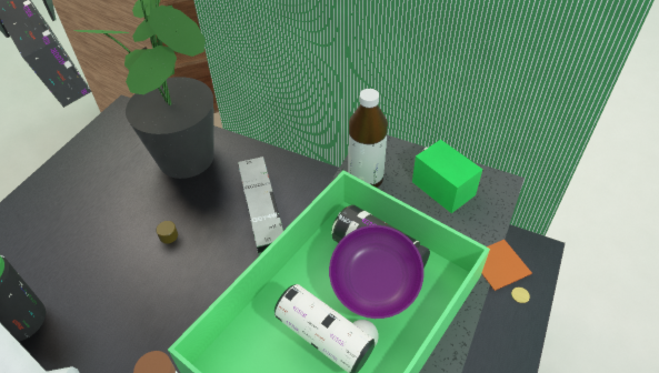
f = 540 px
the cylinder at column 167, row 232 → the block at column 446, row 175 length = 46.5 cm
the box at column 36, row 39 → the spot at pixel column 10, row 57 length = 209.6 cm
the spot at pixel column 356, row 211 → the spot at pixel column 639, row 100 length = 171.2 cm
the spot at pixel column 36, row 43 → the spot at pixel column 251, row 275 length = 40.6 cm
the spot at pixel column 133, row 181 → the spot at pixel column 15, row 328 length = 31.7 cm
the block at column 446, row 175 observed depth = 88.4 cm
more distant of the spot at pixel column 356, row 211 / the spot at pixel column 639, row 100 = The spot at pixel column 639, row 100
